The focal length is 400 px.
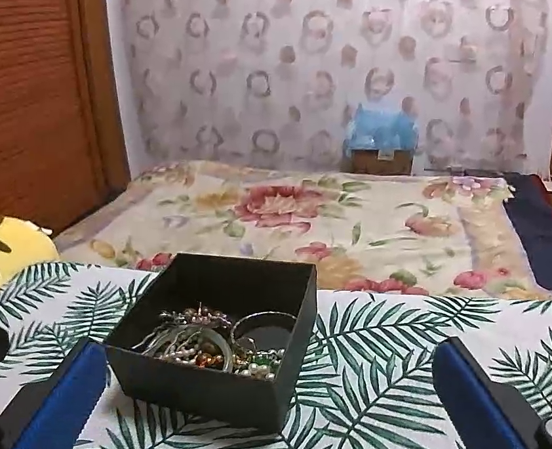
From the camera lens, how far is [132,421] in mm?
257

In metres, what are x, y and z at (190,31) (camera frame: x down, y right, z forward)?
(-1.060, -0.465, 2.007)

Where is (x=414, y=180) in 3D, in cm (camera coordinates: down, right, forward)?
(-15.3, 48.3, 134.9)

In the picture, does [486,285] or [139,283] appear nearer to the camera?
[139,283]

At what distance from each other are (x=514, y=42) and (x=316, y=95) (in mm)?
1099

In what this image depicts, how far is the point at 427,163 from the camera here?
2036 millimetres

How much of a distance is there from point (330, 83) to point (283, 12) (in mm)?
445

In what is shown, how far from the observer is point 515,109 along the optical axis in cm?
177.4

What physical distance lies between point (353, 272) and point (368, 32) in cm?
147.6

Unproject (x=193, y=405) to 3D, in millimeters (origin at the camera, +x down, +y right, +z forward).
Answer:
(124, -56, 256)

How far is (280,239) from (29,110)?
0.836 metres

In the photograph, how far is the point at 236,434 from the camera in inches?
9.75

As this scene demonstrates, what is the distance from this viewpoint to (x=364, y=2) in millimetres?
1787

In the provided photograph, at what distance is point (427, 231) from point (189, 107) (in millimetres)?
1613

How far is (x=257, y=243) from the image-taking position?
1053 millimetres

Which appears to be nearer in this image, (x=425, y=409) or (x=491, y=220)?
(x=425, y=409)

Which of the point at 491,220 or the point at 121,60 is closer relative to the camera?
the point at 491,220

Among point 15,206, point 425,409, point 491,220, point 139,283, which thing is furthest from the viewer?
point 491,220

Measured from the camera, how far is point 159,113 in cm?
225.1

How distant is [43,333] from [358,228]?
2.945 feet

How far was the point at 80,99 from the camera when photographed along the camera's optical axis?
1.236 metres

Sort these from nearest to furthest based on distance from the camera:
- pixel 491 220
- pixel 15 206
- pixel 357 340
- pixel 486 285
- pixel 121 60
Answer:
pixel 357 340 → pixel 486 285 → pixel 15 206 → pixel 491 220 → pixel 121 60

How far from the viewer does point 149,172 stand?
1518 mm
